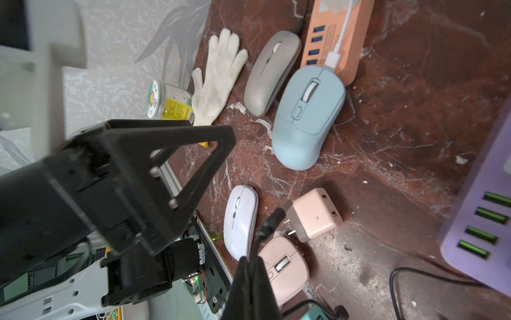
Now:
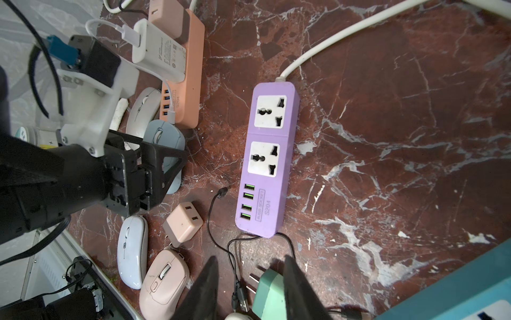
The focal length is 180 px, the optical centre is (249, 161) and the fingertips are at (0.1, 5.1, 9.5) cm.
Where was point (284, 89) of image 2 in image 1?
out of view
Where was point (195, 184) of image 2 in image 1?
[335, 167]
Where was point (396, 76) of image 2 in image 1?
out of view
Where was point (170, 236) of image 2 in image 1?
[295, 226]
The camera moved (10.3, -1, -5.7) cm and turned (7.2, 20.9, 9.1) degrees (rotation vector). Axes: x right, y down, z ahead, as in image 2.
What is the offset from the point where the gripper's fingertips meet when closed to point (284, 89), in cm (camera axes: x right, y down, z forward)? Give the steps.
In image 1: out of view, so can't triangulate
Depth ≈ 19.6 cm
Right of the camera ≈ 3.8 cm
Down from the camera ≈ -7.2 cm
From the fingertips = (right, down, depth) − fingertips = (3.8, -7.2, 19.6) − (0.1, 5.1, 9.5) = (3.7, -12.3, 10.1) cm
Between the fingers? no
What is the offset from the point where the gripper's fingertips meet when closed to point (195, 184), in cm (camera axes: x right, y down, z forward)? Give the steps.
In image 1: (335, 167)
Lens distortion: small
With the camera's turn undone = (335, 167) rotated by (-7.2, -20.9, -9.1) degrees = (266, 181)
Parallax in x = 266 − 195 = 71 px
Pixels from centre = 266 − 249 = 17 px
Depth = (focal length × move right − pixels from centre × move ahead) ÷ parallax = (180 × 10.3 − 17 × (-5.7)) ÷ 71 = (1854 − (-96.9)) ÷ 71 = 1950.9 ÷ 71 = 27.5 cm
Right of the camera = (x − centre x) × depth ÷ focal length = (195 − 249) × 27.5 ÷ 180 = -8.2 cm
Down from the camera = (y − centre y) × depth ÷ focal length = (184 − 161) × 27.5 ÷ 180 = 3.5 cm
From the fingertips = (right, down, depth) − fingertips = (-8.2, 3.5, 27.5) − (0.1, 5.1, 9.5) = (-8.3, -1.6, 18.0) cm
Between the fingers? no
